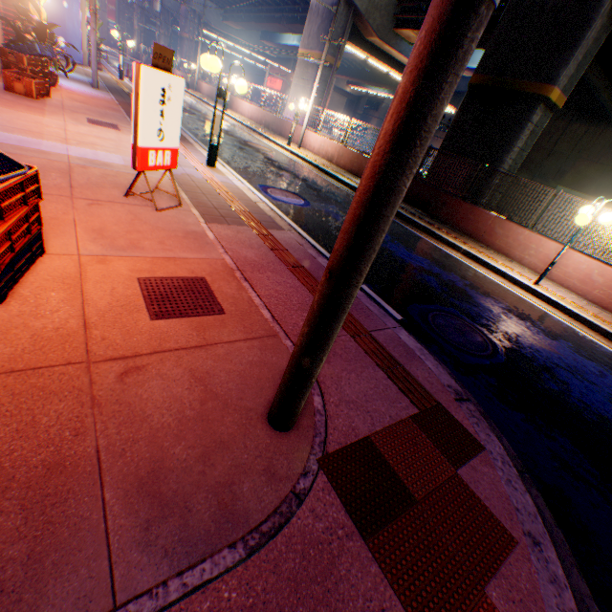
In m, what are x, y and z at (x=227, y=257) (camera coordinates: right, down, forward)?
(-1.02, -0.62, 3.94)

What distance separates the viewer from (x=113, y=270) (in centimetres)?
298

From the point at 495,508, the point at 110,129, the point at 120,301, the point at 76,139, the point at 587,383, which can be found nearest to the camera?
the point at 495,508

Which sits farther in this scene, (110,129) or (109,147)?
(110,129)

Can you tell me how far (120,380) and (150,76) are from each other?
364 cm

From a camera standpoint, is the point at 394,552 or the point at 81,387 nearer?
the point at 394,552

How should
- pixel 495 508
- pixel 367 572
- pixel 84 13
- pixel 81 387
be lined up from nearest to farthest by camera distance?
pixel 367 572
pixel 81 387
pixel 495 508
pixel 84 13

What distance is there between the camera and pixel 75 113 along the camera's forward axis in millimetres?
7707

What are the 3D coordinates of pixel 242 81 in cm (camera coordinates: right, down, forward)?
(-141, -497, 678)

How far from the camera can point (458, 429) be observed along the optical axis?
267cm

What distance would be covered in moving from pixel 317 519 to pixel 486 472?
1.49 meters

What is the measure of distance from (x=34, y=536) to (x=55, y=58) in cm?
1179

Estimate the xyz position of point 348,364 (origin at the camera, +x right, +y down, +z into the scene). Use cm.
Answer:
(41, 56, 293)

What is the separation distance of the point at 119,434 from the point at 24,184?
204cm

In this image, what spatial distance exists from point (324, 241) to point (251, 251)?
95.4 inches

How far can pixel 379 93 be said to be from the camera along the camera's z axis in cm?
4734

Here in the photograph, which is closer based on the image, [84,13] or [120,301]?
[120,301]

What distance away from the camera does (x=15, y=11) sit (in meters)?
9.17

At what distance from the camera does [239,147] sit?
1279cm

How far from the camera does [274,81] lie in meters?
53.7

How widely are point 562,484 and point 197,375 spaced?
11.3 feet

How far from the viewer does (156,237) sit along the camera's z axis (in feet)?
12.4

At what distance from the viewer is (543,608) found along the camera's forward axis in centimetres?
171
